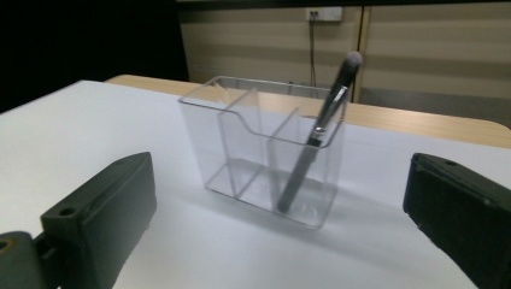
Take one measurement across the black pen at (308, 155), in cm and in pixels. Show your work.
Real size ≈ 14.0 cm
Opposite edges: (282, 212), (357, 52)
Size in pixels = sqrt((357 - 282)^2 + (212 - 52)^2) = 177 px
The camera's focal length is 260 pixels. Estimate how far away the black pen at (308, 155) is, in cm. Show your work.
Depth = focal length * real size / size in pixels = 260 * 14.0 / 177 = 20.6 cm
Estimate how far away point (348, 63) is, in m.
0.187
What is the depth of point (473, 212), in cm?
6.5
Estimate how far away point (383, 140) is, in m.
0.313
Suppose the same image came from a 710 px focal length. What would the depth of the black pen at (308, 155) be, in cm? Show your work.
Depth = focal length * real size / size in pixels = 710 * 14.0 / 177 = 56.2 cm
